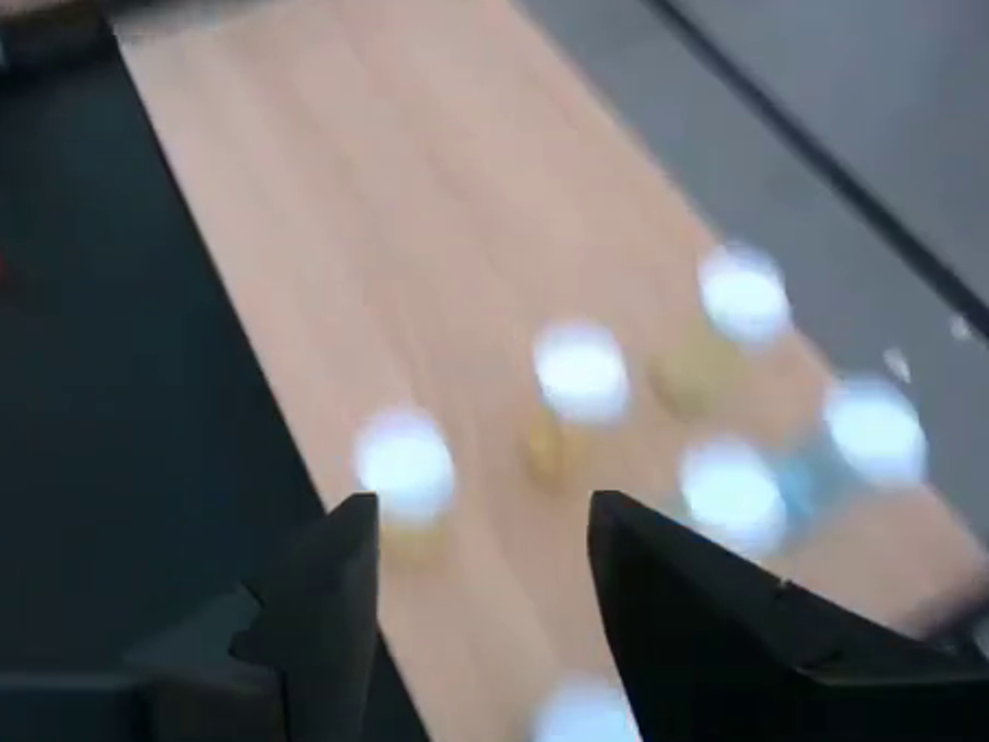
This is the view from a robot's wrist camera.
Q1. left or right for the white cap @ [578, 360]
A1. Right, that's it.

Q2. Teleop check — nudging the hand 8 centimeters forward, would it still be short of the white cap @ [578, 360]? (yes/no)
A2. yes

